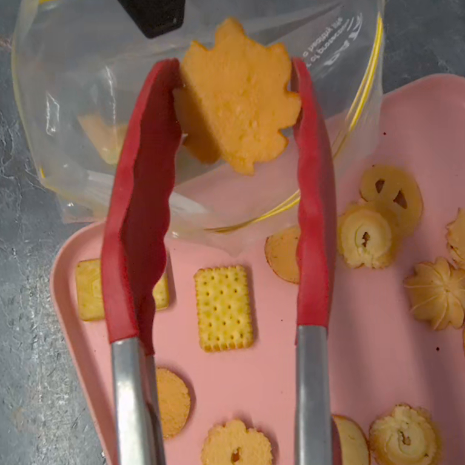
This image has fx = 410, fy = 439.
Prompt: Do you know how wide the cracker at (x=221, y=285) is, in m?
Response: The width across the cracker at (x=221, y=285) works out to 0.033 m.

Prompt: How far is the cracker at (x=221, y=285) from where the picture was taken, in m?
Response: From where the picture was taken, the cracker at (x=221, y=285) is about 0.250 m away.

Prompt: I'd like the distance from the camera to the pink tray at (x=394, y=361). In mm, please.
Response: Seen from the camera, the pink tray at (x=394, y=361) lies at a depth of 251 mm.

